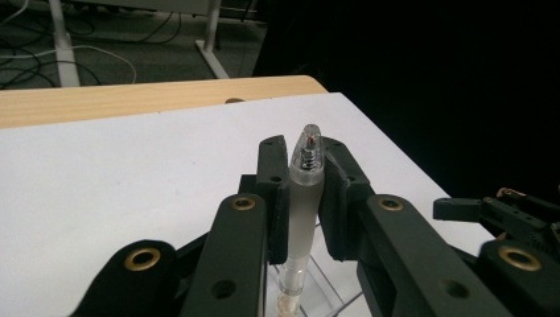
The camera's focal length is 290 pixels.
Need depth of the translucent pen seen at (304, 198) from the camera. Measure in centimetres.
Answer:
About 10 centimetres.
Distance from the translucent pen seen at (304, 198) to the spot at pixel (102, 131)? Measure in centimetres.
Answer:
About 35 centimetres.
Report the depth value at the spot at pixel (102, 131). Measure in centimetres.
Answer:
About 36 centimetres.
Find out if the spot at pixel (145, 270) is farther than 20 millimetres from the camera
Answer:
Yes.
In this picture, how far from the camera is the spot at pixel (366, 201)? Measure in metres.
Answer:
About 0.07 metres.
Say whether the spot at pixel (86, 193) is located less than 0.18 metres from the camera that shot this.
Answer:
No.
